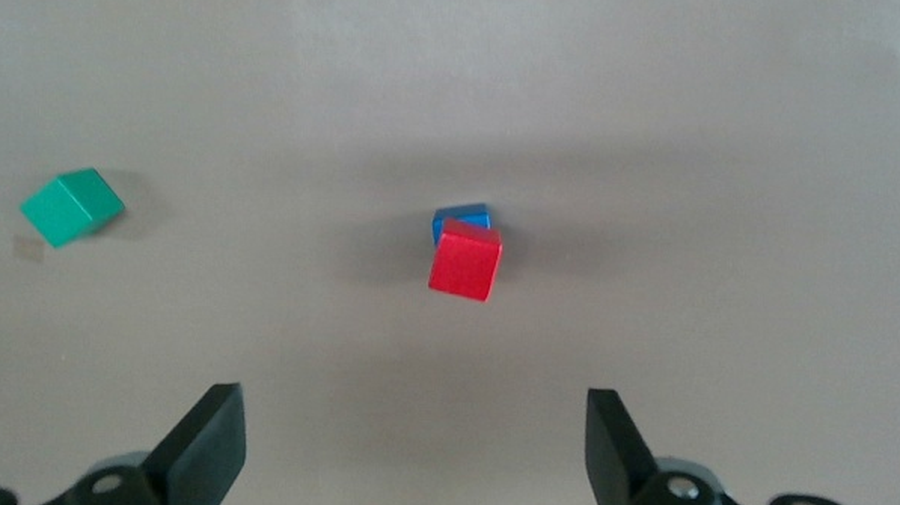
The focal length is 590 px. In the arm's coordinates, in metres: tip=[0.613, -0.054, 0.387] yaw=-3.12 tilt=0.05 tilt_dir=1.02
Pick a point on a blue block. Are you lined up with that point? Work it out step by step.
Blue block: pixel (474, 214)
Spot straight below the gripper: (454, 186)
Offset right in the image: about 0.018 m
Offset up in the image: about -0.020 m
Image right, in the arm's axes = (cos(yaw), sin(yaw)) = (cos(-3.12), sin(-3.12)) = (-1.000, -0.022)
Image up, in the arm's axes = (-sin(yaw), cos(yaw)) = (0.022, -1.000)
Move = offset right * image right + offset up * image up = 0.018 * (-1.000, -0.022) + (-0.020) * (0.022, -1.000) = (-0.018, 0.020) m
New position = tip + move = (0.613, -0.054) + (-0.018, 0.020) = (0.595, -0.034) m
Length of the move = sqrt((-0.018)^2 + 0.020^2) = 0.027 m
Lined up (within 0.02 m)? 0.027 >= 0.02, so no
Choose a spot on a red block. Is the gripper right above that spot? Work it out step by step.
Red block: pixel (471, 249)
Spot straight below the gripper: (454, 186)
Offset right in the image: about 0.015 m
Offset up in the image: about -0.035 m
Image right, in the arm's axes = (cos(yaw), sin(yaw)) = (cos(-3.12), sin(-3.12)) = (-1.000, -0.022)
Image up, in the arm's axes = (-sin(yaw), cos(yaw)) = (0.022, -1.000)
Move = offset right * image right + offset up * image up = 0.015 * (-1.000, -0.022) + (-0.035) * (0.022, -1.000) = (-0.016, 0.035) m
New position = tip + move = (0.613, -0.054) + (-0.016, 0.035) = (0.597, -0.019) m
Length of the move = sqrt((-0.016)^2 + 0.035^2) = 0.038 m
Lined up (within 0.02 m)? 0.038 >= 0.02, so no
